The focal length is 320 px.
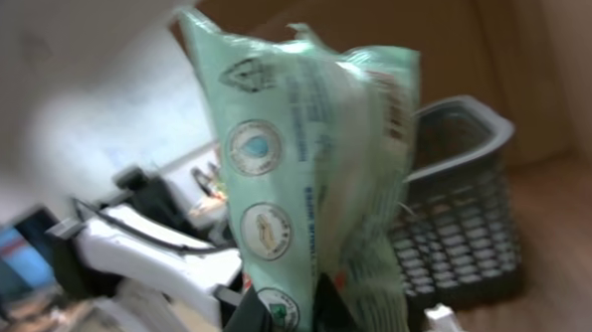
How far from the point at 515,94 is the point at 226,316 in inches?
30.53

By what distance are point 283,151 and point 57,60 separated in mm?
3306

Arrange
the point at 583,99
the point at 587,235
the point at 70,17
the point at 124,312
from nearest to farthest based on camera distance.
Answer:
the point at 124,312 → the point at 587,235 → the point at 583,99 → the point at 70,17

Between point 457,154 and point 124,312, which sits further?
point 457,154

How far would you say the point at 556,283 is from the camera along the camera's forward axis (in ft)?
1.614

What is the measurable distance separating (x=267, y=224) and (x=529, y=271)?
2.052ft

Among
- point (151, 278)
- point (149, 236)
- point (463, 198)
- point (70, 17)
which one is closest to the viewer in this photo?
point (151, 278)

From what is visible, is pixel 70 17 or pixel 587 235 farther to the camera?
pixel 70 17

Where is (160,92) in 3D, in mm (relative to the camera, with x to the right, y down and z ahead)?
(-1091, -590, 2600)

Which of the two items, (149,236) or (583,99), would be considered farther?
(583,99)

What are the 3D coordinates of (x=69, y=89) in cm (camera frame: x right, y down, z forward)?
(-190.4, -63.9, 268.9)

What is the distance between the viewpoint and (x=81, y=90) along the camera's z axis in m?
2.681

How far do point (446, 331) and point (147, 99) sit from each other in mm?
2784

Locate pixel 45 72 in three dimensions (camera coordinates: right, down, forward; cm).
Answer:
(-208.2, -78.1, 265.9)

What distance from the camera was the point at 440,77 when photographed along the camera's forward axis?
2.506ft

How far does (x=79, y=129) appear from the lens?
2.821 m

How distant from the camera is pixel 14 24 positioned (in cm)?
254.1

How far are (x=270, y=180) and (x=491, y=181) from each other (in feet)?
1.497

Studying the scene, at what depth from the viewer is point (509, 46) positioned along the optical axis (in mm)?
699

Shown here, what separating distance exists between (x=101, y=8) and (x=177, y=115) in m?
0.946

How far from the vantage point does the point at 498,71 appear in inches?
28.45

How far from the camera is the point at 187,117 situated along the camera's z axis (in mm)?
2649

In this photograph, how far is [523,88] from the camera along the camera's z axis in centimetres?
71.8
